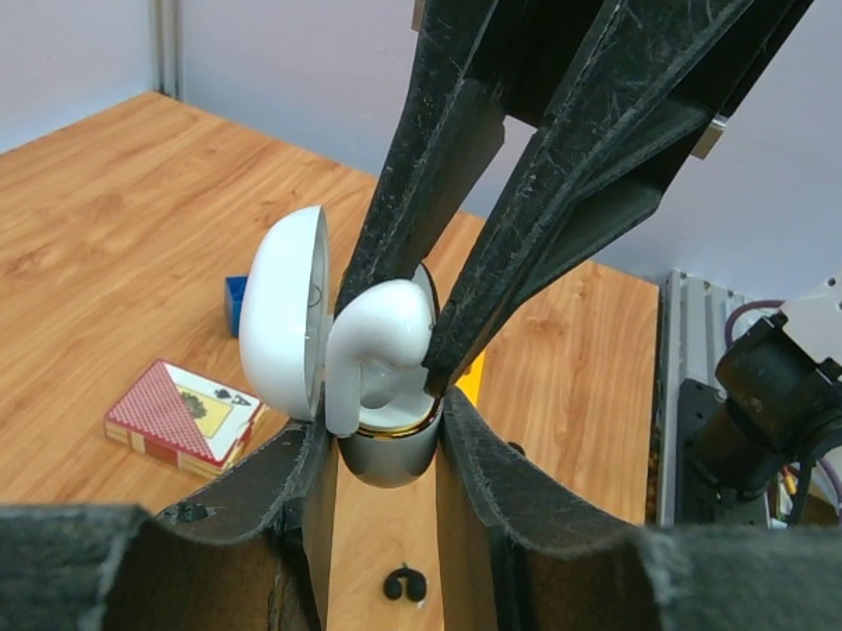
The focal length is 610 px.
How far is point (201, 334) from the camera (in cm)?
50.3
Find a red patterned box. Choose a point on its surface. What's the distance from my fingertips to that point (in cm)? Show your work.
Where the fingertips would meet: at (390, 396), depth ≈ 14.9 cm
Red patterned box: at (182, 418), depth ≈ 41.5 cm
Forward = object depth - fingertip depth = 41.5 - 14.9 = 26.6 cm
Right of the fingertips ≈ -14.6 cm
Down from the fingertips ≈ 4.6 cm
Distance = √(forward² + right² + down²) = √(26.6² + (-14.6)² + 4.6²) = 30.7 cm
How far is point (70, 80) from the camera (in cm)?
69.9
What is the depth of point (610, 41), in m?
0.09
